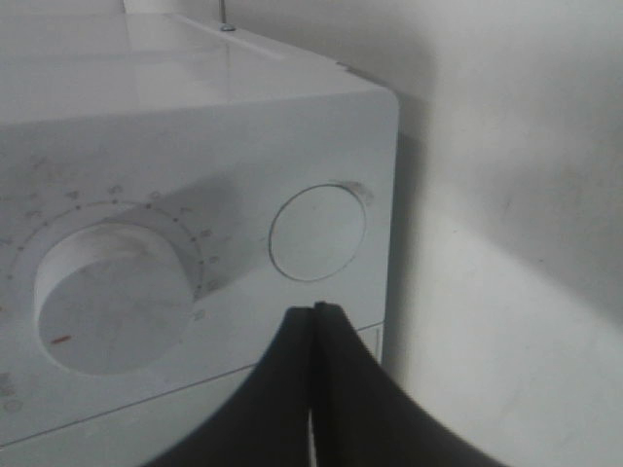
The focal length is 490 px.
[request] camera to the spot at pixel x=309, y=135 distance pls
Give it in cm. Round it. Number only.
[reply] 14
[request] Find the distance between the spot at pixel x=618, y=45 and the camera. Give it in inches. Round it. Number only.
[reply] 4
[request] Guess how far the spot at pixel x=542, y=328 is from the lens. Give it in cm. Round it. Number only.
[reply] 14
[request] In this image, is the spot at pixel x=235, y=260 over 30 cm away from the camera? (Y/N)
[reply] N.
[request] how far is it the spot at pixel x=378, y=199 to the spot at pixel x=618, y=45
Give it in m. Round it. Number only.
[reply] 0.08
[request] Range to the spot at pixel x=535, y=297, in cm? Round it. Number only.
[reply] 14
